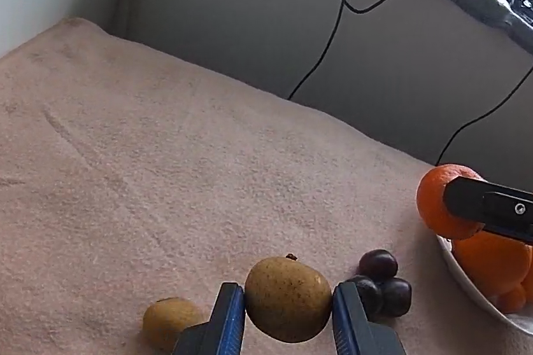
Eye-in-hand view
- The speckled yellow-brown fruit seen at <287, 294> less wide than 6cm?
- Yep.
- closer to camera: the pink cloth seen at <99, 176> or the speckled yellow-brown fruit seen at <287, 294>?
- The speckled yellow-brown fruit.
